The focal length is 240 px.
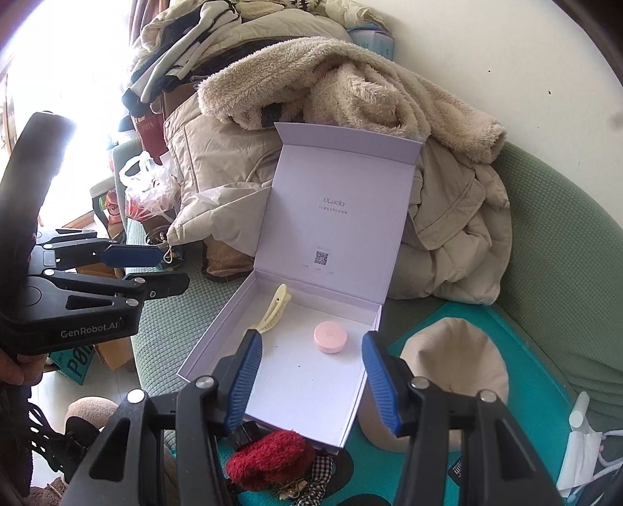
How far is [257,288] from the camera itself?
43.3cm

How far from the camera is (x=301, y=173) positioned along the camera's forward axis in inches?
15.37

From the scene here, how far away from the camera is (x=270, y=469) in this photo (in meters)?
0.158

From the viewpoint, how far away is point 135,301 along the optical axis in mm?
100

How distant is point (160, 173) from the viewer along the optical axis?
45.3cm

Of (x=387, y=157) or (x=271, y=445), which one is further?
(x=387, y=157)

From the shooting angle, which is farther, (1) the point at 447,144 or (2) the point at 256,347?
(1) the point at 447,144

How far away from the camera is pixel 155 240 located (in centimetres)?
44.3

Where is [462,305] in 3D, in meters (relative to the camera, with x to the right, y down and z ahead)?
(0.317, 0.104, 0.428)

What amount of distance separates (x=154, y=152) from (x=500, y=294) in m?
1.187

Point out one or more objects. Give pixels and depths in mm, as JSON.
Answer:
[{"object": "fuzzy dark-red knitted hair accessory", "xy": [270, 458], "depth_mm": 166}, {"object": "black-and-white checked bow", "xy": [316, 477], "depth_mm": 189}]

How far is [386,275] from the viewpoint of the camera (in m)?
0.357

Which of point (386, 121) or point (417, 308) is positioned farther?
point (417, 308)

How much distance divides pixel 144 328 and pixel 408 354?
445 millimetres

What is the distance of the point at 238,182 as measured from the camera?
0.416 meters

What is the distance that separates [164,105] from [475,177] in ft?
2.366

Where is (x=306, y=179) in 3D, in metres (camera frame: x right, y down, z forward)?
(-0.009, -0.122, 0.388)

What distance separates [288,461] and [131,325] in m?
0.188
